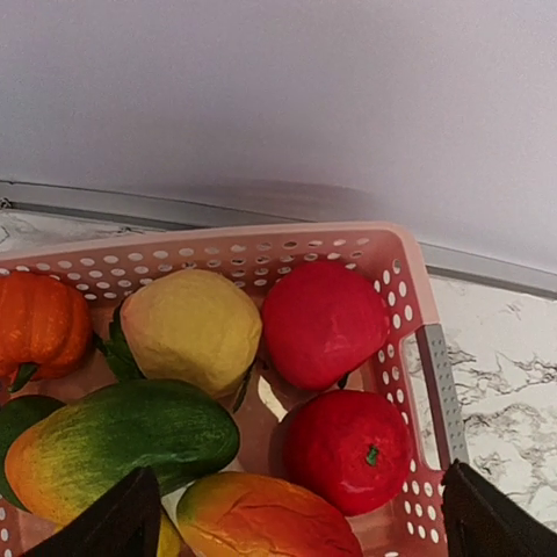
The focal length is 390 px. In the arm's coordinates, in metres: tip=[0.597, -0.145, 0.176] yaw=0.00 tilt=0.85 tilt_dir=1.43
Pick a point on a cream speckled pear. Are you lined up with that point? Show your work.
Cream speckled pear: at (190, 325)
Spot straight below the gripper: (275, 474)
Error right in the picture ≈ -0.043 m
Error up in the picture ≈ 0.072 m
Picture right, in the arm's axes = (cos(yaw), sin(yaw)) = (cos(0.00), sin(0.00)) = (1.000, 0.000)
Picture up, in the arm's axes = (-sin(yaw), cos(yaw)) = (0.000, 1.000)
Move = error right × picture right + error up × picture up = -0.043 × (1.000, 0.000) + 0.072 × (0.000, 1.000) = (-0.043, 0.072) m
New position = tip + move = (0.597, -0.145) + (-0.043, 0.072) = (0.554, -0.073) m
Distance to move = √((-0.043)² + 0.072²) = 0.084 m
Lined up (within 0.02 m)? 0.084 ≥ 0.02, so no
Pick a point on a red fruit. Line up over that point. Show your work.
Red fruit: at (325, 316)
Spot straight below the gripper: (275, 474)
Error right in the picture ≈ 0.028 m
Error up in the picture ≈ 0.082 m
Picture right, in the arm's axes = (cos(yaw), sin(yaw)) = (cos(0.00), sin(0.00)) = (1.000, 0.000)
Picture up, in the arm's axes = (-sin(yaw), cos(yaw)) = (0.000, 1.000)
Move = error right × picture right + error up × picture up = 0.028 × (1.000, 0.000) + 0.082 × (0.000, 1.000) = (0.028, 0.082) m
New position = tip + move = (0.597, -0.145) + (0.028, 0.082) = (0.625, -0.063) m
Distance to move = √(0.028² + 0.082²) = 0.087 m
Lined up before the move (within 0.02 m)? 0.087 ≥ 0.02, so no
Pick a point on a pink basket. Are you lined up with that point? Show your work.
Pink basket: at (154, 258)
Spot straight below the gripper: (275, 474)
Error right in the picture ≈ -0.069 m
Error up in the picture ≈ 0.114 m
Picture right, in the arm's axes = (cos(yaw), sin(yaw)) = (cos(0.00), sin(0.00)) = (1.000, 0.000)
Picture up, in the arm's axes = (-sin(yaw), cos(yaw)) = (0.000, 1.000)
Move = error right × picture right + error up × picture up = -0.069 × (1.000, 0.000) + 0.114 × (0.000, 1.000) = (-0.069, 0.114) m
New position = tip + move = (0.597, -0.145) + (-0.069, 0.114) = (0.528, -0.031) m
Distance to move = √((-0.069)² + 0.114²) = 0.133 m
Lined up (within 0.02 m)? 0.133 ≥ 0.02, so no
